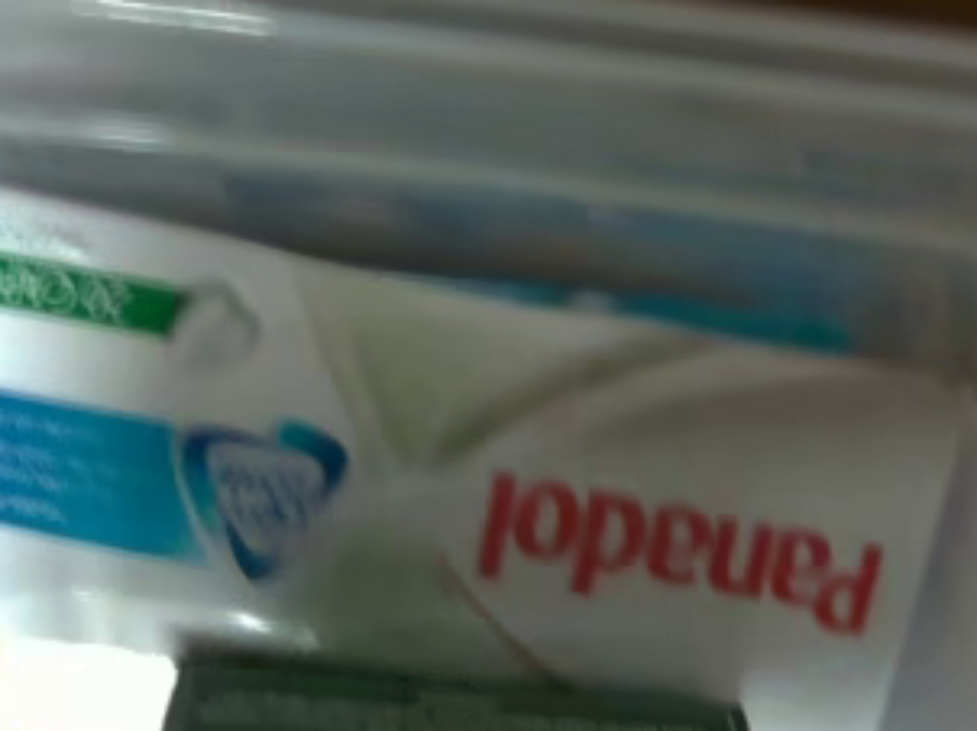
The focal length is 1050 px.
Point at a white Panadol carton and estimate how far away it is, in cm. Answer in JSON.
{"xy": [247, 444], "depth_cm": 11.3}
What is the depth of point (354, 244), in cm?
17.1
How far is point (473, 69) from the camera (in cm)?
16.7
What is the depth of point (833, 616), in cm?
11.6
